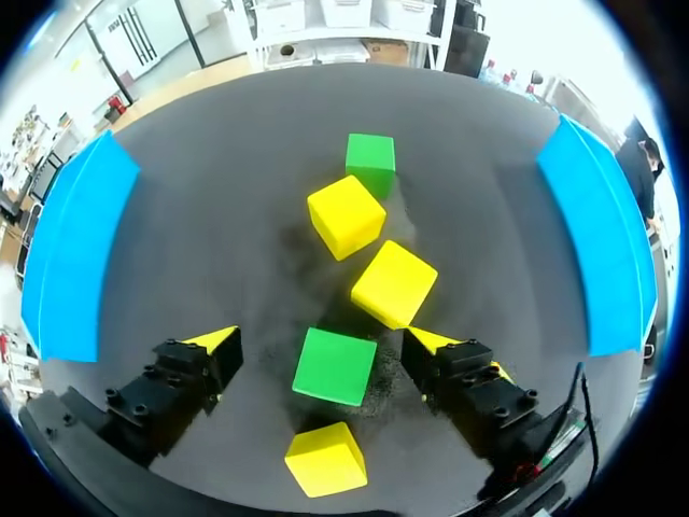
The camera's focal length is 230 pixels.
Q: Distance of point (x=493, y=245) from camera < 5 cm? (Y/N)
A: N
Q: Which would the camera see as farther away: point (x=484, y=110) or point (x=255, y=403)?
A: point (x=484, y=110)
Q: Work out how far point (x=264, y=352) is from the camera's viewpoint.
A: 11.2 cm
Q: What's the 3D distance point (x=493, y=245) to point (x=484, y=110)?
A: 18.8 cm
